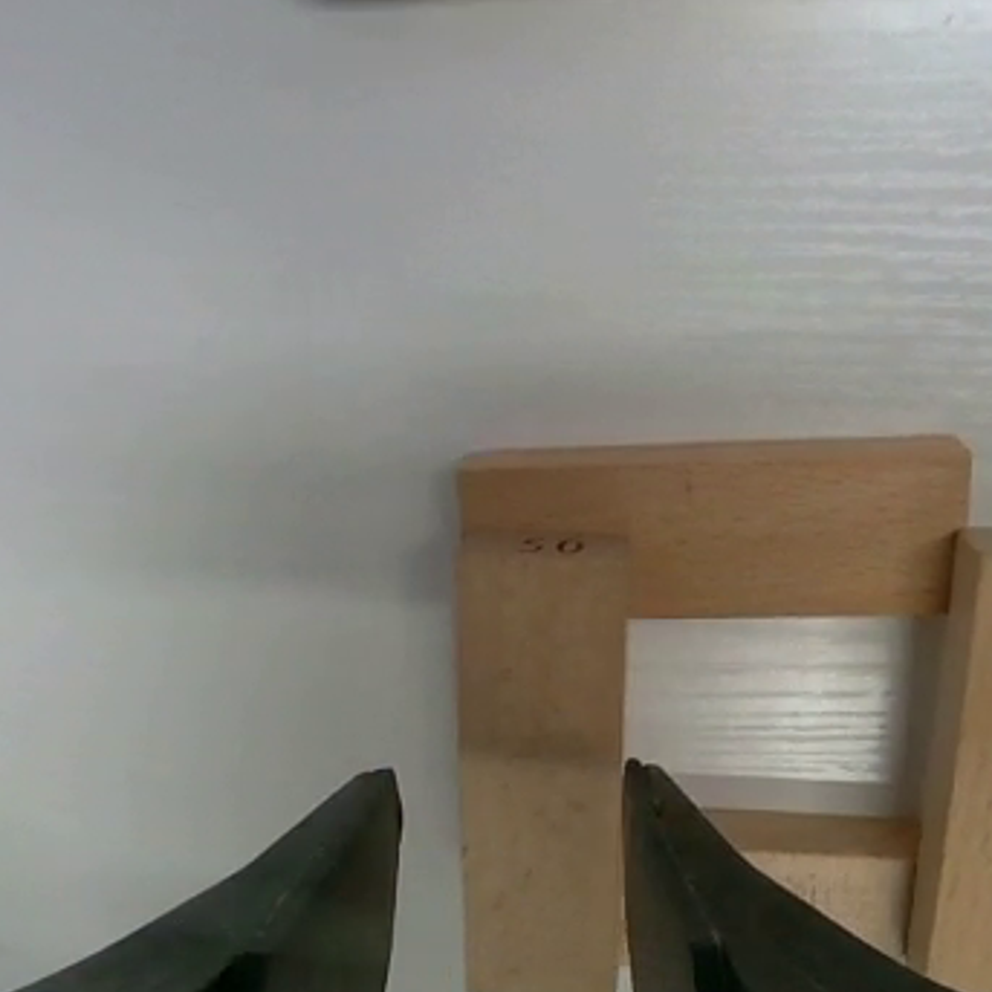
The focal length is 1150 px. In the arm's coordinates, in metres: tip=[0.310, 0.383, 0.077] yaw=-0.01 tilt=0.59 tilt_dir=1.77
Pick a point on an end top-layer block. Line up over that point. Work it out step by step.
End top-layer block: at (542, 817)
Going straight down, the gripper lands at: (533, 741)
Offset right in the image ≈ 0.001 m
Offset up in the image ≈ -0.013 m
Image right, in the arm's axes = (cos(yaw), sin(yaw)) = (cos(-0.01), sin(-0.01)) = (1.000, -0.010)
Image up, in the arm's axes = (-sin(yaw), cos(yaw)) = (0.010, 1.000)
Move = offset right · image right + offset up · image up = 0.001 · (1.000, -0.010) + (-0.013) · (0.010, 1.000) = (0.001, -0.013) m
Goal = tip + move = (0.310, 0.383) + (0.001, -0.013) = (0.311, 0.370) m
Length of the move = √(0.001² + (-0.013)²) = 0.013 m
Lined up already (within 0.02 m)? 0.013 < 0.02, so yes
